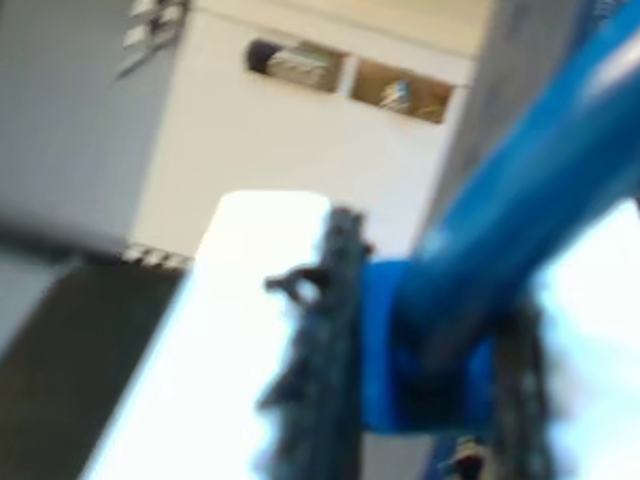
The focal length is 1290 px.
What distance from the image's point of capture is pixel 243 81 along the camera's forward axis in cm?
311.4

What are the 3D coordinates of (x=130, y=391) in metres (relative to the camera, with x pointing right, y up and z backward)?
(-0.011, -0.009, -0.080)

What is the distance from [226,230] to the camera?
10.1 cm

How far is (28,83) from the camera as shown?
0.45 m

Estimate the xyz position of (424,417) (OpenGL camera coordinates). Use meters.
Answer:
(0.008, -0.014, -0.104)

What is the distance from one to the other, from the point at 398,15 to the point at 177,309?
298.0 cm

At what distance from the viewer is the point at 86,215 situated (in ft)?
2.08

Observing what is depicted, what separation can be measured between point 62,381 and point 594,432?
32mm

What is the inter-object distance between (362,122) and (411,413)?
3022 millimetres

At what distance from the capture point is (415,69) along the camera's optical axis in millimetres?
3041

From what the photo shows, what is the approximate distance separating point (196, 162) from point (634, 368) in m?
3.12

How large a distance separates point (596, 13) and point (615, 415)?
11.30 inches

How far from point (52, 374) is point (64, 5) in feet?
1.33

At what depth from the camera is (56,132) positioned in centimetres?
51.6

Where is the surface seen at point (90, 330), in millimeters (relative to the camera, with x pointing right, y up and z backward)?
(-15, -6, -87)

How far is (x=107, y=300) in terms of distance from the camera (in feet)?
0.30

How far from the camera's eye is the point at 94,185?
0.64 metres

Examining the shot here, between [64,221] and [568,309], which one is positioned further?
[64,221]

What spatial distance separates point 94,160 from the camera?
0.61 meters
